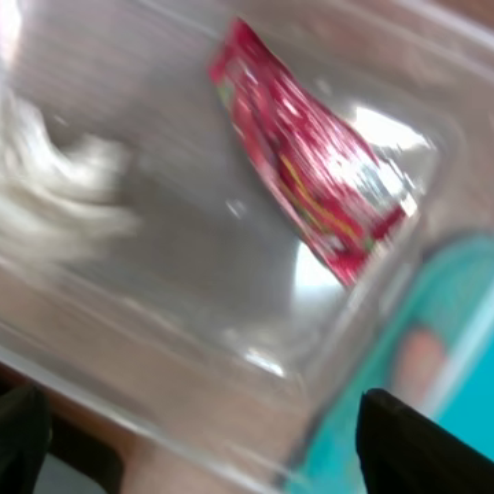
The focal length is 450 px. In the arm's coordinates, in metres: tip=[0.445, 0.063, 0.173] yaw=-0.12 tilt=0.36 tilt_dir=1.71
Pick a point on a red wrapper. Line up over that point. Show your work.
Red wrapper: pixel (338, 191)
Going straight down, the gripper lands at: (230, 273)
Gap right in the image ≈ 0.058 m
Gap up in the image ≈ 0.049 m
Image right, in the arm's axes = (cos(yaw), sin(yaw)) = (cos(-0.12), sin(-0.12)) = (0.993, -0.120)
Image up, in the arm's axes = (-sin(yaw), cos(yaw)) = (0.120, 0.993)
Move = gap right × image right + gap up × image up = 0.058 × (0.993, -0.120) + 0.049 × (0.120, 0.993) = (0.063, 0.042) m
New position = tip + move = (0.445, 0.063) + (0.063, 0.042) = (0.508, 0.105) m
Length of the move = √(0.063² + 0.042²) = 0.076 m
Lined up already (within 0.02 m)? 0.076 ≥ 0.02, so no
